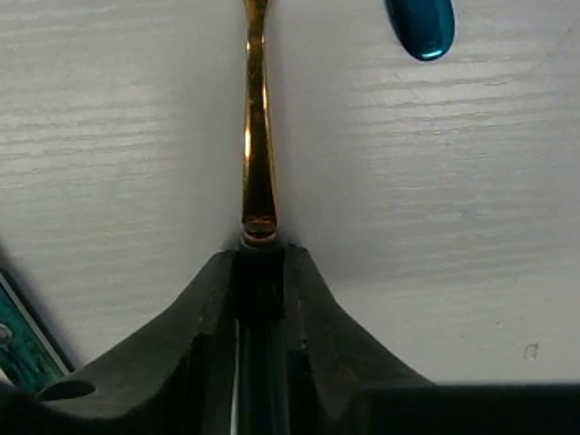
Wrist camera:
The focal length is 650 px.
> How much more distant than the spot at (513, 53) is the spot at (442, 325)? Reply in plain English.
The depth of the spot at (442, 325) exceeds that of the spot at (513, 53) by 3.5 cm.
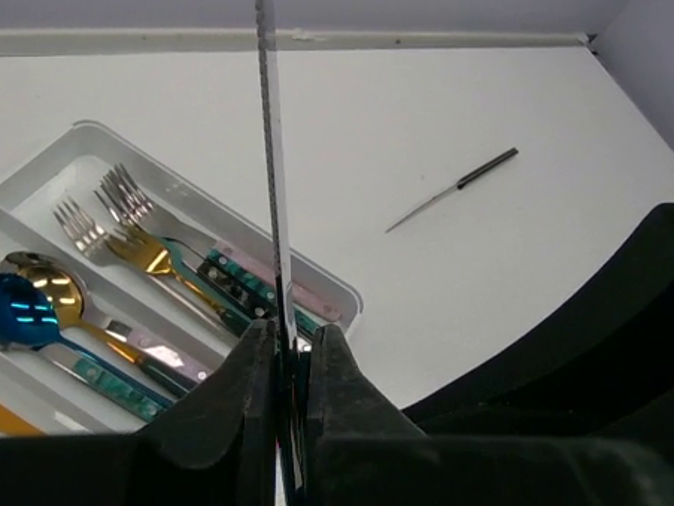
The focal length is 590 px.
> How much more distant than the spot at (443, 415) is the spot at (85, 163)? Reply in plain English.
The depth of the spot at (85, 163) exceeds that of the spot at (443, 415) by 32.6 cm.
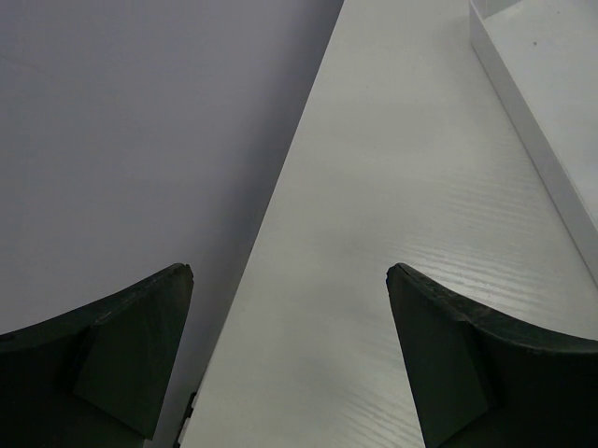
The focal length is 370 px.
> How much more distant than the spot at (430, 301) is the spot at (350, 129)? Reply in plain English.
The depth of the spot at (350, 129) exceeds that of the spot at (430, 301) by 17.4 cm.
